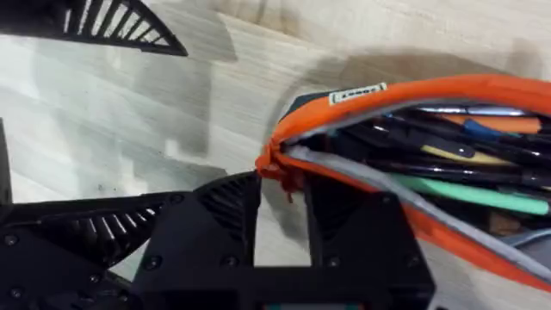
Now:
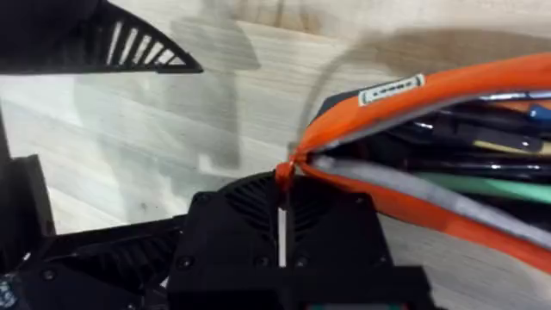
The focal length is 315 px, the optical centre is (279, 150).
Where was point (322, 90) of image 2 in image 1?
[294, 89]
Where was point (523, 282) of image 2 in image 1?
[449, 272]
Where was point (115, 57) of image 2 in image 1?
[102, 29]
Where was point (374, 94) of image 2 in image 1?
[343, 96]
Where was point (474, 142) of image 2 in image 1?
[422, 147]
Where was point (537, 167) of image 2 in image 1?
[471, 172]
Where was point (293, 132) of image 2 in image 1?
[263, 125]
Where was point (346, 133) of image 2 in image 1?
[320, 124]
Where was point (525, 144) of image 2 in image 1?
[461, 151]
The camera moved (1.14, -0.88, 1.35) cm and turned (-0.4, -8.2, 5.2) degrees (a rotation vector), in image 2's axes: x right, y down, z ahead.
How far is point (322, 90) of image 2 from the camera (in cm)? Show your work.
Same point in image 1: (294, 89)
Lens distortion: small
With the camera's turn undone = (294, 89) rotated by (0.4, 8.2, -5.2) degrees = (334, 83)
Disparity in x = 334 - 322 = 12 px
Pixels from centre = 334 - 279 = 55 px
Depth = (focal length * move right - pixels from centre * move ahead) / disparity = (315 * 1.14 - 55 * 1.35) / 12 = (359.1 - 74.25) / 12 = 284.85 / 12 = 23.7 cm
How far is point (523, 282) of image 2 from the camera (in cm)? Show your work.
Same point in image 1: (449, 272)
Lens distortion: small
With the camera's turn undone = (449, 272) rotated by (0.4, 8.2, -5.2) degrees = (524, 262)
Disparity in y = 262 - 282 = -20 px
Pixels from centre = 262 - 150 = 112 px
Depth = (focal length * move down - pixels from centre * move ahead) / disparity = (315 * (-0.88) - 112 * 1.35) / (-20) = (-277.2 - 151.2) / (-20) = -428.4 / (-20) = 21.4 cm
